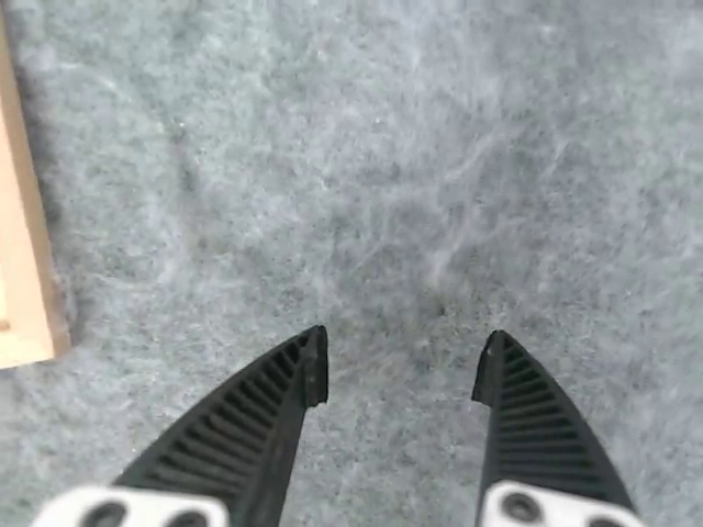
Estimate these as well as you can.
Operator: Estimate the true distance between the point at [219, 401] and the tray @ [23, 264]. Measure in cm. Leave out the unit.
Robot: 7.8
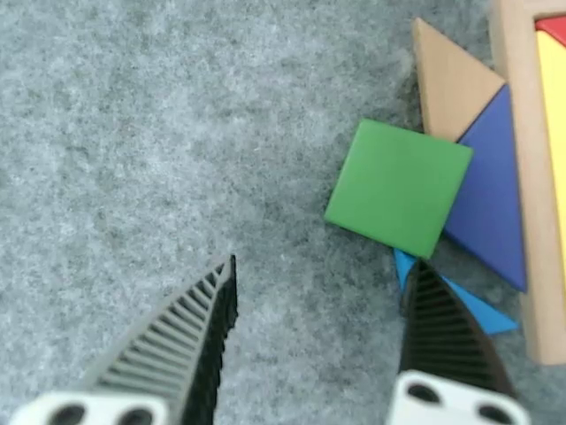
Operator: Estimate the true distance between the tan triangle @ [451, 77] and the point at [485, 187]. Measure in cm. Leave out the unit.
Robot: 3.6
